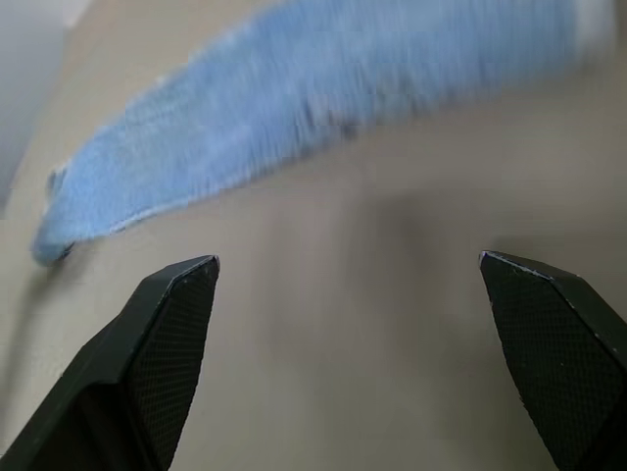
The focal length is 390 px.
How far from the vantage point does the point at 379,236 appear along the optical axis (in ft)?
0.38

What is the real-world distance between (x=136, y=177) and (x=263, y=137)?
0.397 feet

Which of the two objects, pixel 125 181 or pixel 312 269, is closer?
pixel 312 269

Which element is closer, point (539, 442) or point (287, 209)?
point (539, 442)

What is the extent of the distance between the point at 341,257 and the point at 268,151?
0.195 ft

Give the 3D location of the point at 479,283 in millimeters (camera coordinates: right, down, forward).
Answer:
(42, 12, 96)

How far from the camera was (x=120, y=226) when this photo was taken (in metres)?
0.24

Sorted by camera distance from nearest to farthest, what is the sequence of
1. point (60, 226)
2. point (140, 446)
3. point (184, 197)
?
1. point (140, 446)
2. point (184, 197)
3. point (60, 226)

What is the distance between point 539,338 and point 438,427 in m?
0.03

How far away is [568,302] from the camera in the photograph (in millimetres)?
67

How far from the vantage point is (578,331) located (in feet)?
0.21

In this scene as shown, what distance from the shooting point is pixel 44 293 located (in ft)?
0.98

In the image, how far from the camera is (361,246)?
0.12 m

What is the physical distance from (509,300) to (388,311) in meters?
0.03

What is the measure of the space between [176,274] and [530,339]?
0.238 ft

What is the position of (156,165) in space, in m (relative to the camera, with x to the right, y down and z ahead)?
(-0.091, -0.042, 0.231)

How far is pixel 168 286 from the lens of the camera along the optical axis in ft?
0.24

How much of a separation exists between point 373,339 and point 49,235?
0.29 meters

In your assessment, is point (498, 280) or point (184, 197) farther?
point (184, 197)

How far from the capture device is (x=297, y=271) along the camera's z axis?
0.13 metres

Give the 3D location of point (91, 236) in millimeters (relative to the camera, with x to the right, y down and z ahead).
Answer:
(-153, 1, 270)

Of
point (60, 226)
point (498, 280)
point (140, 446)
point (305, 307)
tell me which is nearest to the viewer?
point (140, 446)

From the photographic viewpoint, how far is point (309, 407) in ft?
0.36
